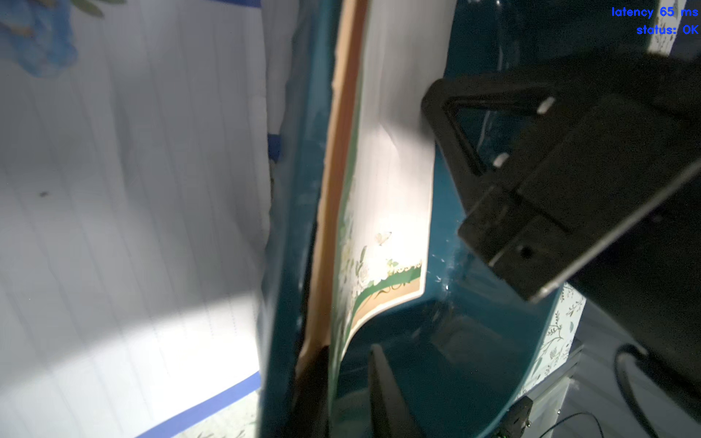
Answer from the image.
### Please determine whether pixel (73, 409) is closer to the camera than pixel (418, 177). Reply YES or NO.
YES

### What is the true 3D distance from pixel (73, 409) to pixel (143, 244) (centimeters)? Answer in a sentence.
That's roughly 6.4 cm.

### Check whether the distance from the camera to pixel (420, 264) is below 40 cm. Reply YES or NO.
YES

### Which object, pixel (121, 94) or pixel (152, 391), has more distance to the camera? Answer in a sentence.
The more distant is pixel (152, 391).

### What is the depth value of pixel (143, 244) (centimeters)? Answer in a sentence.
The camera is 8.9 cm from pixel (143, 244).

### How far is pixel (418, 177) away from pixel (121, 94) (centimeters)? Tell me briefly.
About 13.5 cm apart.

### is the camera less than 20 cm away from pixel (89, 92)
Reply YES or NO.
YES

